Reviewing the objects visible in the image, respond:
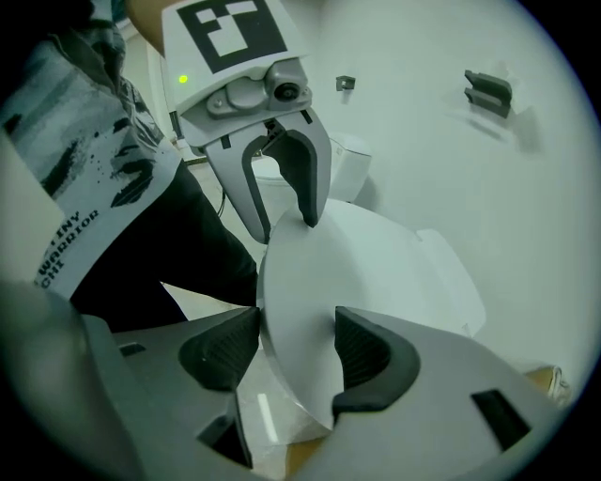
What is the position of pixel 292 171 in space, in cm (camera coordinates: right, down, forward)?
(-0.8, -7.8, 15.7)

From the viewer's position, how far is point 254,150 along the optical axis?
0.10m

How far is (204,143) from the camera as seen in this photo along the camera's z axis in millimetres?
79

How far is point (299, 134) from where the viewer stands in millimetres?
111

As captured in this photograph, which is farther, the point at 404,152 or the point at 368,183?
the point at 368,183

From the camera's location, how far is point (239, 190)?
0.353 feet

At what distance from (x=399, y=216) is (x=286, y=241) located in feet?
2.71

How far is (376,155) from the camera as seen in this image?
2.608 feet

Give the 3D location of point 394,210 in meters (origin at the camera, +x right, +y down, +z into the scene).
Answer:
(0.558, -0.161, 0.737)

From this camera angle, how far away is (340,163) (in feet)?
2.22

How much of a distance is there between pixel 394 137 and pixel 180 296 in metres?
1.66

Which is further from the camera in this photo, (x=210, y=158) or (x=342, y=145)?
(x=342, y=145)

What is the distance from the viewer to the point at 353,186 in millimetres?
784

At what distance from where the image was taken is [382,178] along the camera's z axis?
78.5 centimetres

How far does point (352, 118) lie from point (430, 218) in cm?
97.5

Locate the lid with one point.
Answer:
(310, 301)

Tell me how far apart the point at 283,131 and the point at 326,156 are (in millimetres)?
49

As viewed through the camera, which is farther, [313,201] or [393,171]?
[393,171]
